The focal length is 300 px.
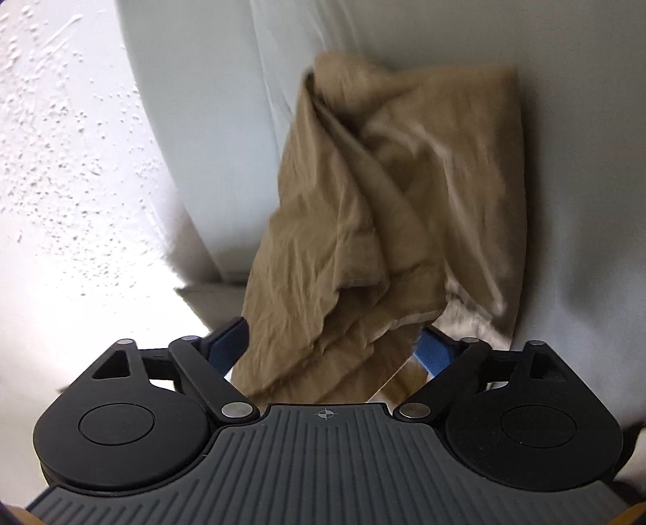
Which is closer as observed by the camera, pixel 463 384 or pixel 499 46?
pixel 463 384

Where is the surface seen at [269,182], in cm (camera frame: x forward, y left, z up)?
(62.6, 12.8, 17.6)

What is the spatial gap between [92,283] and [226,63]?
2.632 ft

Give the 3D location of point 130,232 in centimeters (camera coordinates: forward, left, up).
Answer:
(70.2, 55.2, 8.8)

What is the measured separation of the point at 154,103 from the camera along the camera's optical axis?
42.6cm

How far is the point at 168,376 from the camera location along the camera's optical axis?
7.9 cm

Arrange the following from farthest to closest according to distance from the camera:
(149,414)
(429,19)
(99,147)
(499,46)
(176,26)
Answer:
(99,147) → (176,26) → (429,19) → (499,46) → (149,414)

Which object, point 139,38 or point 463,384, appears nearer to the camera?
point 463,384

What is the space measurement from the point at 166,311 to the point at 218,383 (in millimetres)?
1110

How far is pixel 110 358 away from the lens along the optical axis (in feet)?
0.23

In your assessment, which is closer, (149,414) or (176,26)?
(149,414)

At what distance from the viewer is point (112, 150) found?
0.52m

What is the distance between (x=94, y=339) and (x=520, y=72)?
1.41 metres

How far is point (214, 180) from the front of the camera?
59.2 cm

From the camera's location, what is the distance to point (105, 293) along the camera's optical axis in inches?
31.77

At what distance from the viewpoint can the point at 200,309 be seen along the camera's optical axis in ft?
2.86

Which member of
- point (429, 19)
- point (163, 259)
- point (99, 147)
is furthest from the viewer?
point (163, 259)

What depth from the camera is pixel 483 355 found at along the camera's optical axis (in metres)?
0.08

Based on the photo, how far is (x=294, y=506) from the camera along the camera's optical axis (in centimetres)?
3.5

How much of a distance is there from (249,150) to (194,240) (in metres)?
0.41

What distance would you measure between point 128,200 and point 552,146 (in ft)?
2.70

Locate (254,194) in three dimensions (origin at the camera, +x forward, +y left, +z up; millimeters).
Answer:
(645, 165, 155)

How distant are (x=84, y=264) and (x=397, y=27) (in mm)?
966
